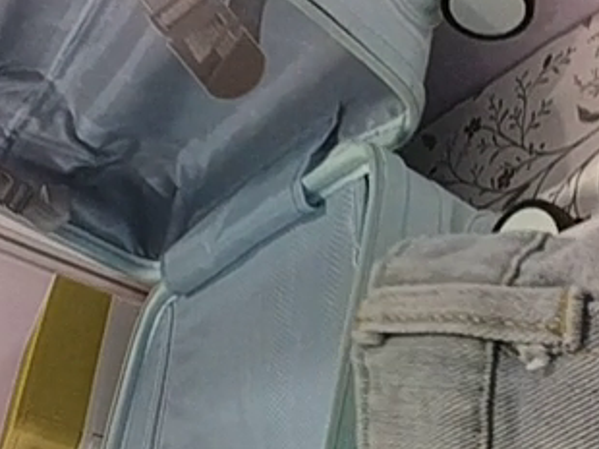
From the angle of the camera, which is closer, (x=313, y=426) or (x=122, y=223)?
(x=313, y=426)

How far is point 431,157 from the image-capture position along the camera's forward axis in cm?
52.3

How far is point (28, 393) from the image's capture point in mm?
604

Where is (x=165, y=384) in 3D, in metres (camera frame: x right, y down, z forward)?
(-0.128, 0.147, 0.600)

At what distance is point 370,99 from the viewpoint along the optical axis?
0.423 m

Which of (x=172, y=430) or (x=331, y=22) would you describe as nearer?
(x=331, y=22)

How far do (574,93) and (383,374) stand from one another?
315 millimetres

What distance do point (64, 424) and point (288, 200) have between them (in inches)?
14.18

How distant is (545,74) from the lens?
43.1 centimetres

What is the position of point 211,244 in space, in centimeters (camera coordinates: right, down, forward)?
(-6.8, 1.5, 51.2)

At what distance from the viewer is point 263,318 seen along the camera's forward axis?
0.460 m

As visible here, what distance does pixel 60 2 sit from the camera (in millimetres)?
499

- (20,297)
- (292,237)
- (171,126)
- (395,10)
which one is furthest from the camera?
(20,297)

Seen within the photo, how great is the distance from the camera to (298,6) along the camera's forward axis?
31.0 centimetres

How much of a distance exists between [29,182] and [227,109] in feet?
0.634

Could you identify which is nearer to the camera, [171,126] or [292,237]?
[292,237]

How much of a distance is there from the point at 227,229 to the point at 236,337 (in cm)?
8.2

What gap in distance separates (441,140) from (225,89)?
0.266 meters

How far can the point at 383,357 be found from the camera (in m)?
0.152

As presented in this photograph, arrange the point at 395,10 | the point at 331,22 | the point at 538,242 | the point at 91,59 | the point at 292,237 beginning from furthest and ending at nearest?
the point at 91,59 > the point at 292,237 > the point at 395,10 > the point at 331,22 > the point at 538,242

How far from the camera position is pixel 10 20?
1.676 feet

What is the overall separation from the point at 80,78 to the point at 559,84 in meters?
0.402

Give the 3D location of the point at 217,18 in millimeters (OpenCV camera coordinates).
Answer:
(-38, -93, 287)
